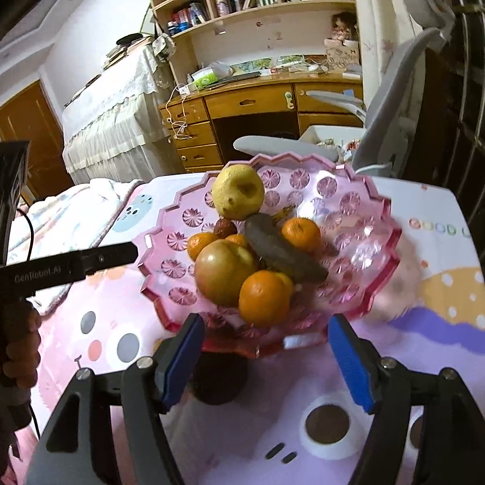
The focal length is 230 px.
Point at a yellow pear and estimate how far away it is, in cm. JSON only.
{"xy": [237, 190], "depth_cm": 26.0}
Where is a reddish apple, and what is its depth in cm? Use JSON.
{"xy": [224, 272], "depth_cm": 19.2}
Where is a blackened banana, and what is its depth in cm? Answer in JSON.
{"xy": [284, 254], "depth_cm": 21.6}
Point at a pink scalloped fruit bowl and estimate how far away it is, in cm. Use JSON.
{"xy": [377, 238], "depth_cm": 20.3}
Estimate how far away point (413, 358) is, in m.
0.173
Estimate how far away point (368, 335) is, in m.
0.200
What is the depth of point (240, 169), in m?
0.261
